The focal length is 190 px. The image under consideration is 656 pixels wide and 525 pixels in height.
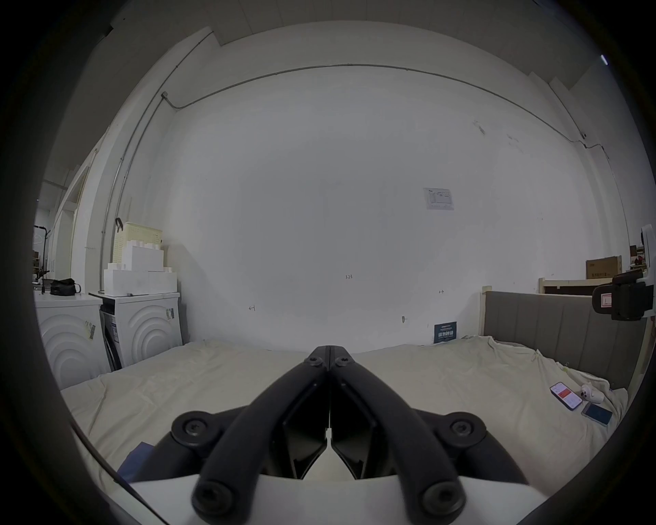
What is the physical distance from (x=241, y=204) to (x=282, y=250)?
0.478 meters

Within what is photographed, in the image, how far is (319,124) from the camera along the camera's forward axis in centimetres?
128.1

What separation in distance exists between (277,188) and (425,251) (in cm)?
108.2

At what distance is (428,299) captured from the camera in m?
1.125

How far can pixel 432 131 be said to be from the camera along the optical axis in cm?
121.7

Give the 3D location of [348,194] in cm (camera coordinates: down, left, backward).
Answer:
(-44.7, -12.9, -121.7)

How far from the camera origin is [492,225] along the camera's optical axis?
112.0 centimetres

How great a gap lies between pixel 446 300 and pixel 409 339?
1.155 ft

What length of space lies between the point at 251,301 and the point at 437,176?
62.39 inches

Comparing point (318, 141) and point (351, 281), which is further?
point (318, 141)

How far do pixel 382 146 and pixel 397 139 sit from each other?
149 millimetres

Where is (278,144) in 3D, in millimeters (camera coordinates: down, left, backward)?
(-923, 385, -1289)

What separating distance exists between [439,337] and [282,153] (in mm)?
1708

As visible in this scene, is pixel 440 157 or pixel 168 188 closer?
pixel 440 157

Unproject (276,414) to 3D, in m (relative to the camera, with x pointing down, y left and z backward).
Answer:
(0.051, 0.018, -0.051)

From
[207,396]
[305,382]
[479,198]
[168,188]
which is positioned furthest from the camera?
[168,188]

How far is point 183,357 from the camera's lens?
0.794 meters

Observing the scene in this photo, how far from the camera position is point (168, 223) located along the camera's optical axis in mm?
1324

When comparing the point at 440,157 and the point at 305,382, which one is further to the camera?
the point at 440,157

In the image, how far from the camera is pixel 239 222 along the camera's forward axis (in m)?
1.260

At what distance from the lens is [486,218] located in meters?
1.128

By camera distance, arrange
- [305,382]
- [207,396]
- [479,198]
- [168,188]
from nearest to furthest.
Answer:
[305,382] < [207,396] < [479,198] < [168,188]

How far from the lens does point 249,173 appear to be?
1.286 meters
